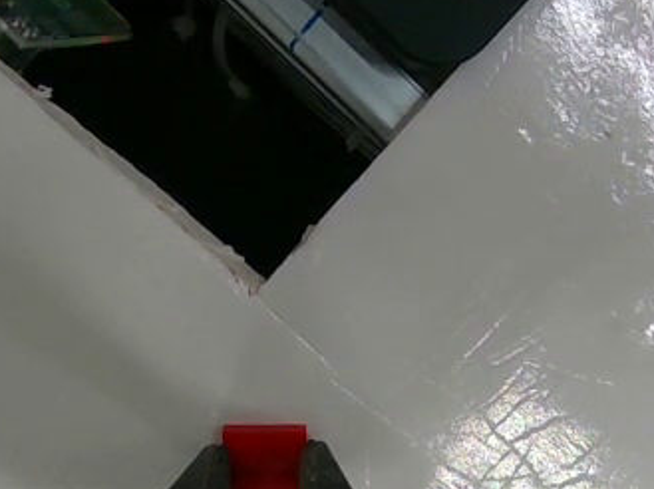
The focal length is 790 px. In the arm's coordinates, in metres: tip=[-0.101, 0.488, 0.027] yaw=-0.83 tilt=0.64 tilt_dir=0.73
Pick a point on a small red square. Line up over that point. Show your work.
Small red square: at (263, 452)
Where the gripper would land: (268, 459)
Offset right in the image ≈ -0.001 m
Offset up in the image ≈ 0.001 m
Image right, in the arm's axes = (cos(yaw), sin(yaw)) = (cos(-0.83), sin(-0.83)) = (0.675, -0.738)
Image up, in the arm's axes = (-sin(yaw), cos(yaw)) = (0.738, 0.675)
Move = offset right × image right + offset up × image up = -0.001 × (0.675, -0.738) + 0.001 × (0.738, 0.675) = (0.000, 0.001) m
Target = tip + move = (-0.101, 0.488) + (0.000, 0.001) = (-0.101, 0.489) m
Length of the move = √(0.000² + 0.001²) = 0.001 m
Already lined up (within 0.02 m)? 0.001 < 0.02, so yes
